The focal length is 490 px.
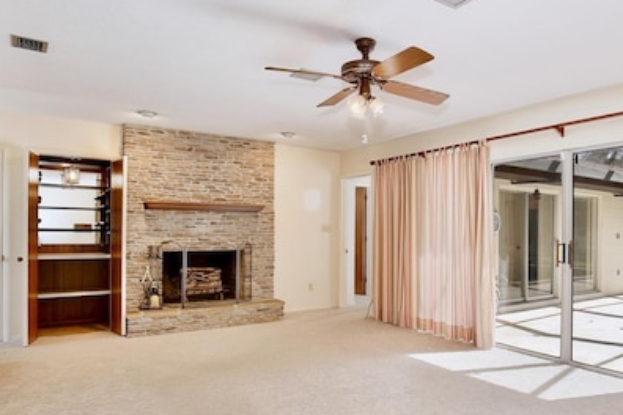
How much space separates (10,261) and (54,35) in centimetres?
315

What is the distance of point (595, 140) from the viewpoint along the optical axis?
4.09 meters

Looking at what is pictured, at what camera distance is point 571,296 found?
4.30m

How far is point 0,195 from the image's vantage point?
564 cm

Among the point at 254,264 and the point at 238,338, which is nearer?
the point at 238,338

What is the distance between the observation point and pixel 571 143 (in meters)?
4.30

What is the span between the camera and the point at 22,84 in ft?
15.5

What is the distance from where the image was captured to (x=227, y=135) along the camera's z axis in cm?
690

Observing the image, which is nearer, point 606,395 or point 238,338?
point 606,395

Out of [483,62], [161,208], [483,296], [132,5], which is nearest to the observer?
[132,5]

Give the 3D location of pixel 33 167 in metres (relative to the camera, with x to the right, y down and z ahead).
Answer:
(-2.96, -0.42, 5.72)

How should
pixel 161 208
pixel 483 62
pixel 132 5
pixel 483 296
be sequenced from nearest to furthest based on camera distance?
pixel 132 5 → pixel 483 62 → pixel 483 296 → pixel 161 208

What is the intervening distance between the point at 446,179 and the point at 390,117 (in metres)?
0.99

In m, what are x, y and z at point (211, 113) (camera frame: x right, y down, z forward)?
(-1.07, -1.03, 5.64)

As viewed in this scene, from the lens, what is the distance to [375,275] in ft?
21.7

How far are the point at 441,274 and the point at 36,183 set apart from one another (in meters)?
4.61

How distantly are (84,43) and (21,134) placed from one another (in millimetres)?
2862

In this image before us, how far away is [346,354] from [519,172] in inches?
109

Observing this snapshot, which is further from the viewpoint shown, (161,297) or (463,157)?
(161,297)

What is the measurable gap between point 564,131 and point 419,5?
7.92 ft

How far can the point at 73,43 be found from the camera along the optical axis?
3.66m

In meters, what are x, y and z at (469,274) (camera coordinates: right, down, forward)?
(1.76, 0.74, 5.20)

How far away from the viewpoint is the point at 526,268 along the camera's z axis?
5876 mm
